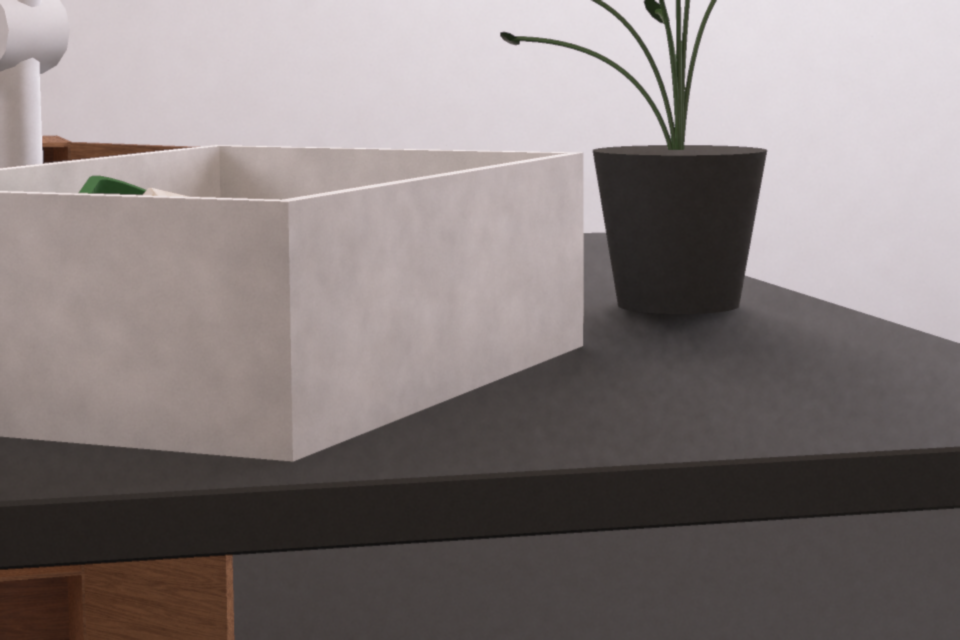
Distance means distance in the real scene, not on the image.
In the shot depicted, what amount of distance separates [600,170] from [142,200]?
0.54 metres

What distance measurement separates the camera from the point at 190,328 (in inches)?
39.31

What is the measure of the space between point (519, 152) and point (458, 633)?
88.61 inches

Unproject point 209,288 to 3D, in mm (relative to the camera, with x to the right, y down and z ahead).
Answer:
(-125, -15, 992)

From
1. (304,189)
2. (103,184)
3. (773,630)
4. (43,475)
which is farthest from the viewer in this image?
(773,630)

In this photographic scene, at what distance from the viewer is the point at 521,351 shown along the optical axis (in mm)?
1238

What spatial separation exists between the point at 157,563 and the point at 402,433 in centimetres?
215.9

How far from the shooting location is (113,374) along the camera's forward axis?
1.02 metres

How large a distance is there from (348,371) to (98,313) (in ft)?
0.40

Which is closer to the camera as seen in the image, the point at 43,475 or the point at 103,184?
the point at 43,475

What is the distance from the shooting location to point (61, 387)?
1032 mm

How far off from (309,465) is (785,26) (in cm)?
386.0

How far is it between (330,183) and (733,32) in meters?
3.39

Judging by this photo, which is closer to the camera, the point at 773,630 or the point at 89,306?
the point at 89,306

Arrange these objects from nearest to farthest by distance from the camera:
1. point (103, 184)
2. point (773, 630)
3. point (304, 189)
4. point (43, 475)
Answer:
point (43, 475) < point (103, 184) < point (304, 189) < point (773, 630)

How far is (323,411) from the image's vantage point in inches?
39.83

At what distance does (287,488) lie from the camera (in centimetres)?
93.5

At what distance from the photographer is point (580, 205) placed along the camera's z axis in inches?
51.76

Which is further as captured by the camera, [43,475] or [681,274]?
[681,274]

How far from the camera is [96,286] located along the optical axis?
1016 millimetres

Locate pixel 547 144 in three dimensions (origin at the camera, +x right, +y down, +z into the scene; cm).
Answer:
(14.4, -37.5, 456.7)

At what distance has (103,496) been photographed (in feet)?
3.01

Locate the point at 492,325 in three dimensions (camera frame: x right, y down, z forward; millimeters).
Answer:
(7, 3, 1196)
